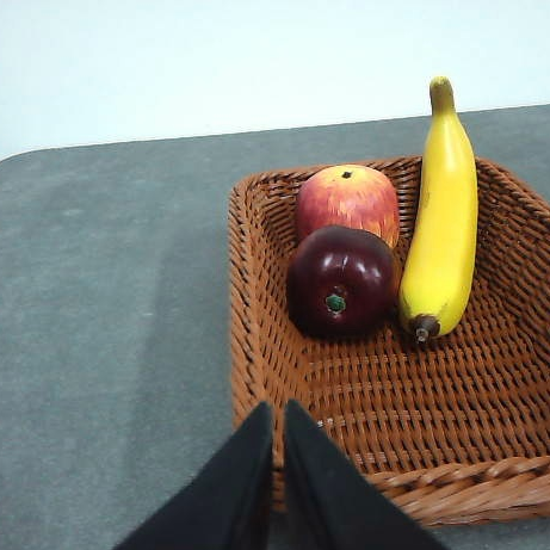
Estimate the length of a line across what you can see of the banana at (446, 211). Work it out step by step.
Physical span ~ 3.7 cm
Edge pixels: (417, 207), (476, 216)
Span in pixels = sqrt((476 - 417)**2 + (216 - 207)**2) = 60 px
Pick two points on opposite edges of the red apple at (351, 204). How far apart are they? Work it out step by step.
Physical span ~ 6.4 cm
Edge pixels: (298, 200), (398, 208)
Span in pixels = sqrt((398 - 298)**2 + (208 - 200)**2) = 100 px
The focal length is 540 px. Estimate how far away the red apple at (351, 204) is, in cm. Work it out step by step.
Depth = focal length * physical span / span in pixels = 540 * 6.4 / 100 = 34.6 cm
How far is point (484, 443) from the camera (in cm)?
24.9
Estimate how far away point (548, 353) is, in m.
0.29
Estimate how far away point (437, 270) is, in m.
0.30
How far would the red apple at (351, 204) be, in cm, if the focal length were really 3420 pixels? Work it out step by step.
Depth = focal length * physical span / span in pixels = 3420 * 6.4 / 100 = 218.9 cm
